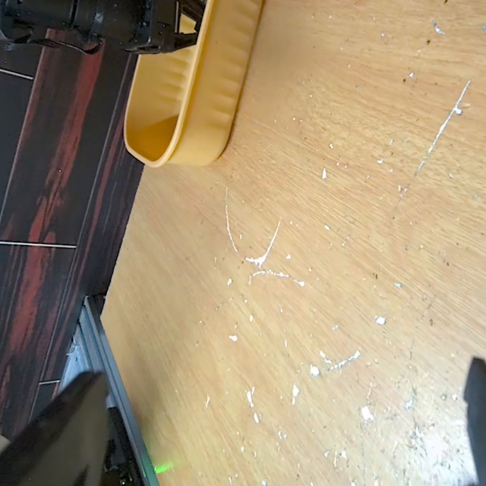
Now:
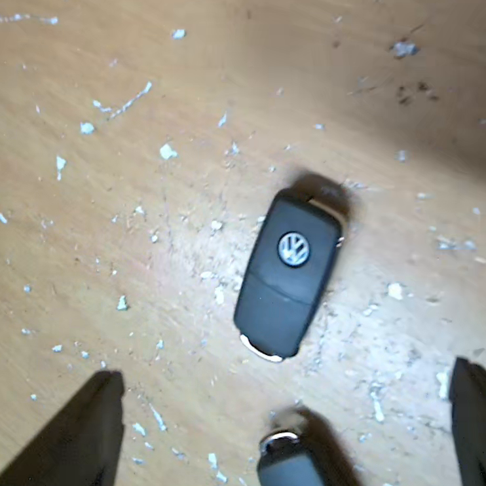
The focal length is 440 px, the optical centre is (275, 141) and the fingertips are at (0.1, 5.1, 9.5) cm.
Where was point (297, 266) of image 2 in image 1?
out of view
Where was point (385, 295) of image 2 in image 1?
out of view
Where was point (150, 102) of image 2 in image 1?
[358, 367]
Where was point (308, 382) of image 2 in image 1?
out of view
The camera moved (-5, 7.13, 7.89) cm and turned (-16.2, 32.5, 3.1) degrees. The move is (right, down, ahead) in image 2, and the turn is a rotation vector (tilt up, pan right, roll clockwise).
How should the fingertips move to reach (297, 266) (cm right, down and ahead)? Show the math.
Same point in image 1: out of view, so can't triangulate
Depth by eye ~ 17.6 cm
Right of the camera ~ 0.9 cm
Down from the camera ~ 4.7 cm
Offset = (right, down, depth) - fingertips = (0.9, 4.7, 17.6) - (0.1, 5.1, 9.5) = (0.8, -0.4, 8.1) cm
Would the fingertips close on that exact spot? no
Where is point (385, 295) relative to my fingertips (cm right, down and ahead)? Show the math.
Same point in image 1: out of view, so can't triangulate
Depth by eye ~ 18.2 cm
Right of the camera ~ 4.5 cm
Down from the camera ~ 6.0 cm
Offset = (right, down, depth) - fingertips = (4.5, 6.0, 18.2) - (0.1, 5.1, 9.5) = (4.4, 0.9, 8.7) cm
Would the fingertips close on that exact spot? no
